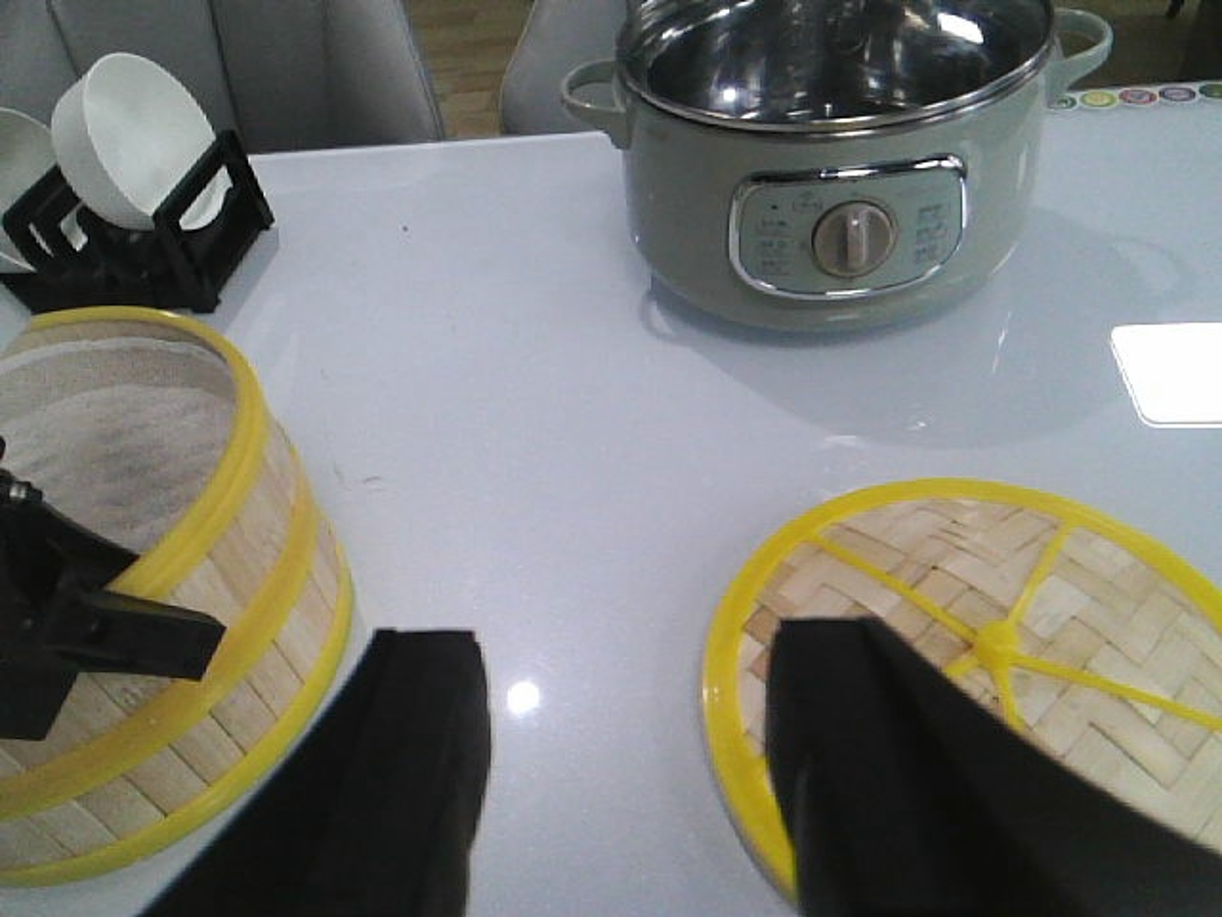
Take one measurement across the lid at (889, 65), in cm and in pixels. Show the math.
True size ≈ 22.1 cm
Edge pixels: (621, 65), (1041, 65)
Size in pixels = 1041 - 621 = 420 px
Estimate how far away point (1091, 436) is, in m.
0.486
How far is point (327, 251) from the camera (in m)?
0.710
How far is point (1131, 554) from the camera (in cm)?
40.5
